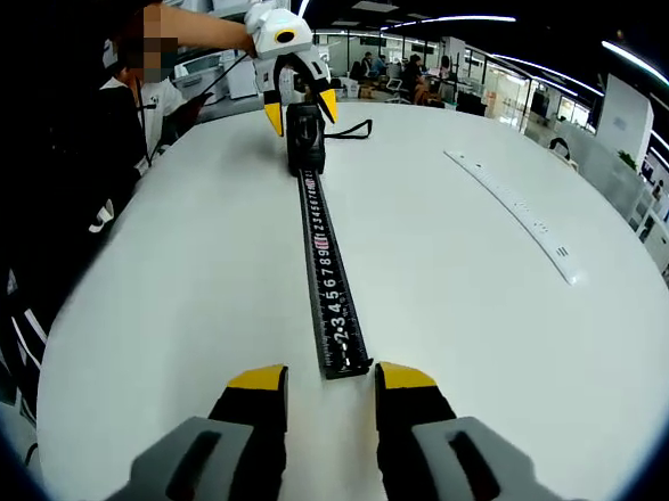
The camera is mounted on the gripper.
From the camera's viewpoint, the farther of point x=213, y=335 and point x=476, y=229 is point x=476, y=229.
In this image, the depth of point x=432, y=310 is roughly 154 mm.
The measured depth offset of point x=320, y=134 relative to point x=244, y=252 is 66 mm.
